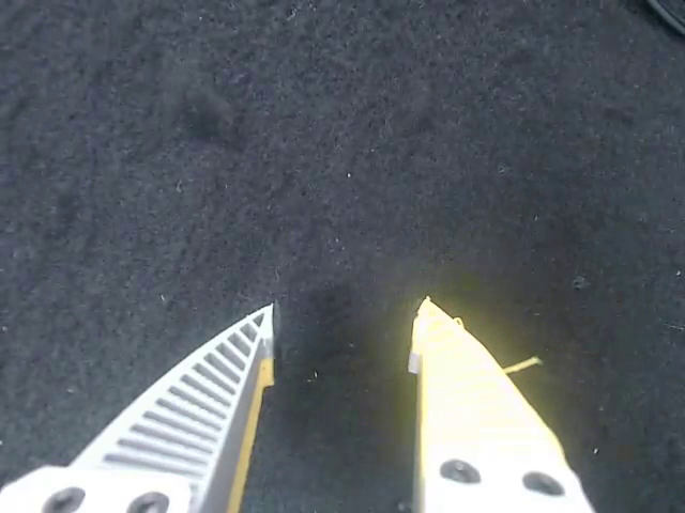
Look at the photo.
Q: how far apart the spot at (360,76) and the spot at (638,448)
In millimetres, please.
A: About 144 millimetres apart.
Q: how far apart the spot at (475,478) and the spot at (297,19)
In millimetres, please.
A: About 135 millimetres apart.
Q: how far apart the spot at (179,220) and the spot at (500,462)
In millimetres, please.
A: About 104 millimetres apart.
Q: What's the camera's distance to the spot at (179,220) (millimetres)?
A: Roughly 141 millimetres.
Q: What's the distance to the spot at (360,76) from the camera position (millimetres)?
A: 152 millimetres, roughly.
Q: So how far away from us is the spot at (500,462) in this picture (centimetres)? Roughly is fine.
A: That's 8 centimetres.
